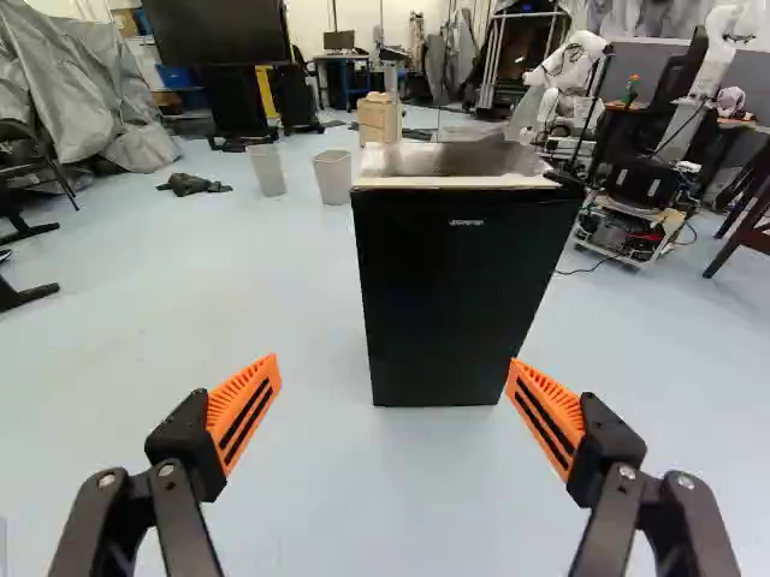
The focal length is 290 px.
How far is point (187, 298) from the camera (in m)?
1.519
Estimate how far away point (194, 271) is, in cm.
171.9
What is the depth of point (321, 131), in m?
4.860
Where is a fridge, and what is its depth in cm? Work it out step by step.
Position in the image: (465, 289)
Edge pixels: (360, 280), (557, 261)
Span in the image = √((557 - 360)² + (280 - 261)²) = 198 px
Real span ≈ 46.3 cm
Depth = focal length · real span / span in the image = 290 · 46.3 / 198 = 67.8 cm
